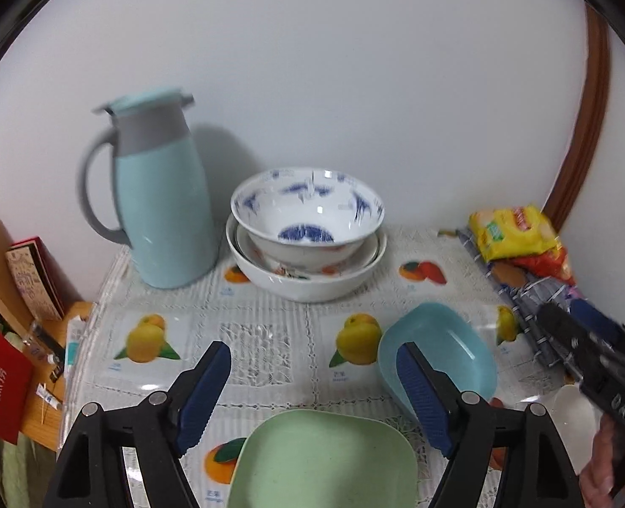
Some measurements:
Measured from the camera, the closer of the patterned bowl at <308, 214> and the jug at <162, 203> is the jug.
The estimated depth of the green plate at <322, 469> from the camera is 16.1 centimeters.
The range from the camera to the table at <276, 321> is 28.3 centimeters.
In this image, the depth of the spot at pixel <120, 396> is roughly 18.4 centimeters.
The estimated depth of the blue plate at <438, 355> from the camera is 25.5 centimeters.
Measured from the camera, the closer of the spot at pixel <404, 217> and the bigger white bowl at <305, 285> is the bigger white bowl at <305, 285>.
